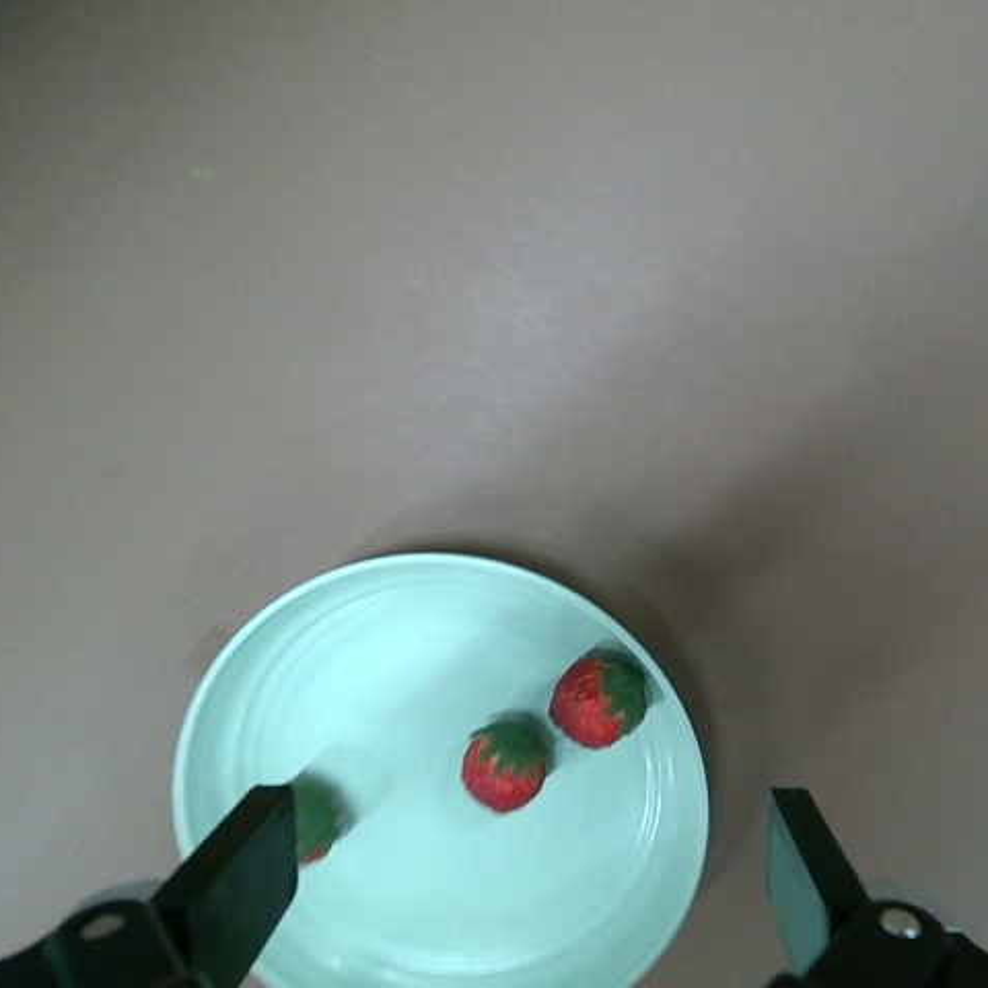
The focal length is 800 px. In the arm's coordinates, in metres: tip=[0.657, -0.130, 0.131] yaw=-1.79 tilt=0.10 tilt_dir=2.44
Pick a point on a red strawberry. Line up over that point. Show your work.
Red strawberry: pixel (600, 700)
Where the gripper would land: (572, 615)
Gap right in the image ≈ 0.010 m
Gap up in the image ≈ -0.025 m
Image right, in the arm's axes = (cos(yaw), sin(yaw)) = (cos(-1.79), sin(-1.79)) = (-0.217, -0.976)
Image up, in the arm's axes = (-sin(yaw), cos(yaw)) = (0.976, -0.217)
Move = gap right × image right + gap up × image up = 0.010 × (-0.217, -0.976) + (-0.025) × (0.976, -0.217) = (-0.027, -0.004) m
Target = tip + move = (0.657, -0.130) + (-0.027, -0.004) = (0.630, -0.134) m
Distance to move = √((-0.027)² + (-0.004)²) = 0.027 m
Lined up to begin with (within 0.02 m)? 0.027 ≥ 0.02, so no
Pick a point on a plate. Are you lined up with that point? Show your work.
Plate: pixel (365, 678)
Where the gripper would land: (572, 615)
Gap right in the image ≈ -0.080 m
Gap up in the image ≈ -0.027 m
Image right, in the arm's axes = (cos(yaw), sin(yaw)) = (cos(-1.79), sin(-1.79)) = (-0.217, -0.976)
Image up, in the arm's axes = (-sin(yaw), cos(yaw)) = (0.976, -0.217)
Move = gap right × image right + gap up × image up = -0.080 × (-0.217, -0.976) + (-0.027) × (0.976, -0.217) = (-0.009, 0.084) m
Target = tip + move = (0.657, -0.130) + (-0.009, 0.084) = (0.648, -0.046) m
Distance to move = √((-0.009)² + 0.084²) = 0.084 m
Lined up (within 0.02 m)? 0.084 ≥ 0.02, so no
